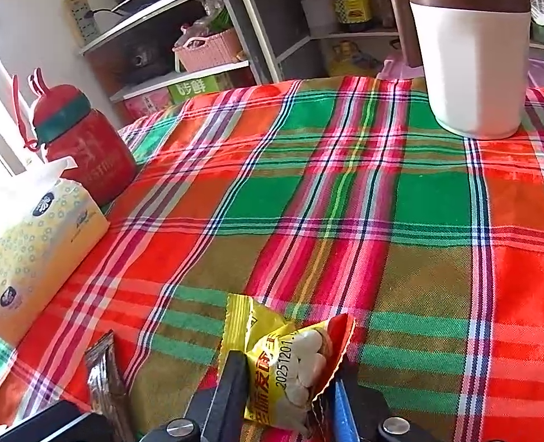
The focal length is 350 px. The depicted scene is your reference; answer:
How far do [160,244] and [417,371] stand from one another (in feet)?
0.583

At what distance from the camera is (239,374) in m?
0.100

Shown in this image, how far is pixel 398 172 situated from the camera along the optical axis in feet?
0.660

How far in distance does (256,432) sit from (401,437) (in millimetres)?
71

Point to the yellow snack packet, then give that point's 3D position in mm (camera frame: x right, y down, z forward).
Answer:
(286, 371), at (5, 47, 101)

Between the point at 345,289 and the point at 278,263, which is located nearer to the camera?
the point at 345,289

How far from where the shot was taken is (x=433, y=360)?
11.4 centimetres

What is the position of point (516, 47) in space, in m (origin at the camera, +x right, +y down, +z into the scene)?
(0.147, -0.116, 0.155)

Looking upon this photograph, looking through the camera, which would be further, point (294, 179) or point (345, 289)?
point (294, 179)

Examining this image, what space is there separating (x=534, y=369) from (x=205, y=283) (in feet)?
0.540

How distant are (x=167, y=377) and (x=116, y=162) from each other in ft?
0.750

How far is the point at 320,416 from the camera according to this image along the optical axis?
0.322 feet

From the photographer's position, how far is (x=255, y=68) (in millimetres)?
887

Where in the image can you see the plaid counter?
[538, 292]

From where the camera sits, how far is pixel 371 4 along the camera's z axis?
0.890 metres

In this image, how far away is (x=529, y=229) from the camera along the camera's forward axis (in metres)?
0.140

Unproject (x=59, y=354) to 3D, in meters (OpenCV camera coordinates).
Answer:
(-0.141, 0.081, 0.182)

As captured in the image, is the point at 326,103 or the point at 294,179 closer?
the point at 294,179

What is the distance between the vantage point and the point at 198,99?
1.247ft
